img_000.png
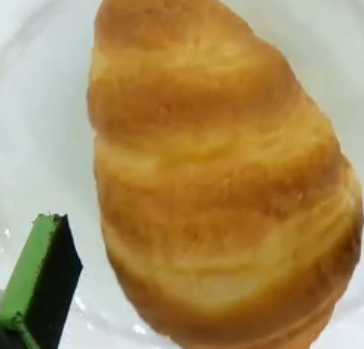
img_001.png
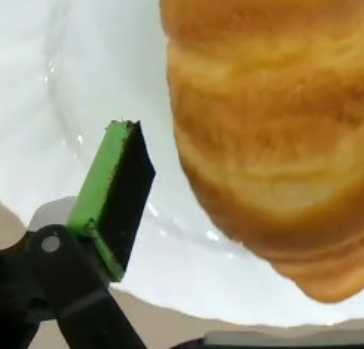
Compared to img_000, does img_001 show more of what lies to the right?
No.

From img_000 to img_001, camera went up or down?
Down.

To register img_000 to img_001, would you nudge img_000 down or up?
Up.

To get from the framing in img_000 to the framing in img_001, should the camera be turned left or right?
Left.

